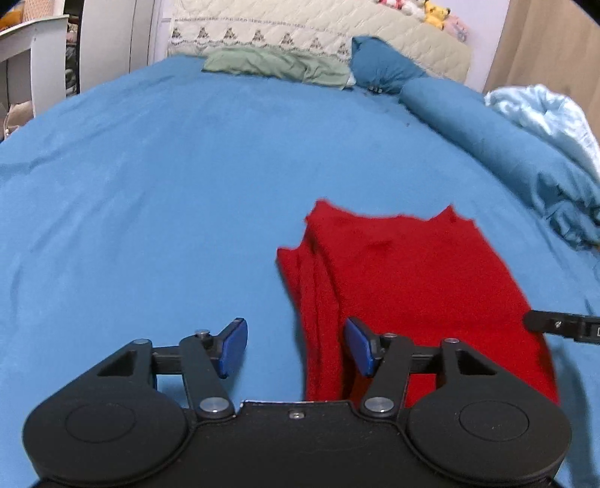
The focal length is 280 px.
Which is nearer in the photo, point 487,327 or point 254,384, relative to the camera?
point 254,384

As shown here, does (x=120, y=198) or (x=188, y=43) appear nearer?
(x=120, y=198)

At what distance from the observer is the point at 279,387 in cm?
14.2

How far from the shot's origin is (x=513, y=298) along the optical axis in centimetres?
17.5

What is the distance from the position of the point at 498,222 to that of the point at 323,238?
1.229ft

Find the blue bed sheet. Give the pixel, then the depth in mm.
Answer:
(157, 187), 254 mm

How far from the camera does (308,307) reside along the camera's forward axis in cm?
16.2

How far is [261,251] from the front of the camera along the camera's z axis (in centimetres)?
21.6

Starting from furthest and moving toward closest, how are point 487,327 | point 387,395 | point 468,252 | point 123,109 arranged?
point 123,109, point 468,252, point 487,327, point 387,395

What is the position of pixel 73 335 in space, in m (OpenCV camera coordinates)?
(-0.140, 0.047, 0.126)

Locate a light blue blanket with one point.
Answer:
(543, 116)

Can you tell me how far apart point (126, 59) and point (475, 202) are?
155.9 centimetres

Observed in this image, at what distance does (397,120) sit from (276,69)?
1.772 ft

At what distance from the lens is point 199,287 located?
0.18 m

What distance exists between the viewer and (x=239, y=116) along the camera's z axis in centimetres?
47.2

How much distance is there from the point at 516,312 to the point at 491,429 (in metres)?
0.18

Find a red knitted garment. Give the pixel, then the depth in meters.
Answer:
[408, 277], 0.186 meters

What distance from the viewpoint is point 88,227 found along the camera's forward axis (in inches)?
7.58

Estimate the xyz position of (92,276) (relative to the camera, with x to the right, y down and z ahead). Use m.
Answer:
(-0.148, 0.012, 0.160)

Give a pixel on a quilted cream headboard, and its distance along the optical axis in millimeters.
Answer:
[300,33], 1094 millimeters

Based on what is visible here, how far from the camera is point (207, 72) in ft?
2.89

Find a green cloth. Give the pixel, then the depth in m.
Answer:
[277,67], 0.925 m
